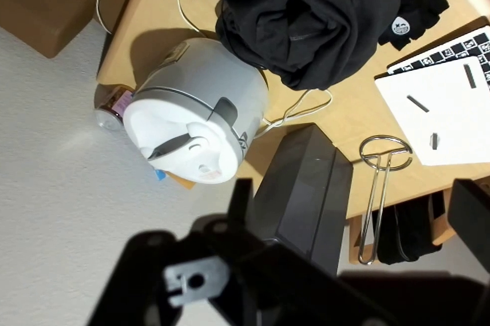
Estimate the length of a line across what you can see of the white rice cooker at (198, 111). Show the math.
True size ≈ 24.5 cm
Edge pixels: (144, 81), (251, 141)
Size in pixels = √((251 - 144)² + (141 - 81)²) = 123 px
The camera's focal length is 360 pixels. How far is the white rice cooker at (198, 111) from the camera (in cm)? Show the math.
Distance = focal length × true size / size in pixels = 360 × 24.5 / 123 = 71.7 cm
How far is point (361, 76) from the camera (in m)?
0.781
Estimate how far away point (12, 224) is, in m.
0.844
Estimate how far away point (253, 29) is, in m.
0.595
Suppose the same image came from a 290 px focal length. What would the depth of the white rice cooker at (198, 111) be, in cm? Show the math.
Distance = focal length × true size / size in pixels = 290 × 24.5 / 123 = 57.8 cm
